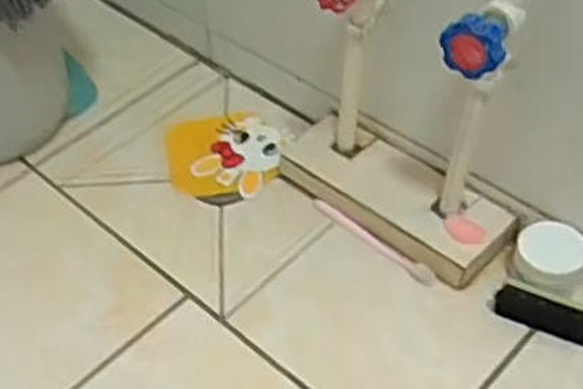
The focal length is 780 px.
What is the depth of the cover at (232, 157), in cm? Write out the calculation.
Edge pixels: (164, 142), (287, 142)
Real size across the line of sight: about 16.5 cm
Size in pixels = 287 - 164 = 123 px
Depth = focal length * real size / size in pixels = 780 * 16.5 / 123 = 104.6 cm
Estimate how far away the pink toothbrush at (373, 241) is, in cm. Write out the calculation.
Edge pixels: (314, 202), (434, 282)
Real size across the line of sight: about 17.0 cm
Size in pixels = sqrt((434 - 314)^2 + (282 - 202)^2) = 144 px
Depth = focal length * real size / size in pixels = 780 * 17.0 / 144 = 92.1 cm
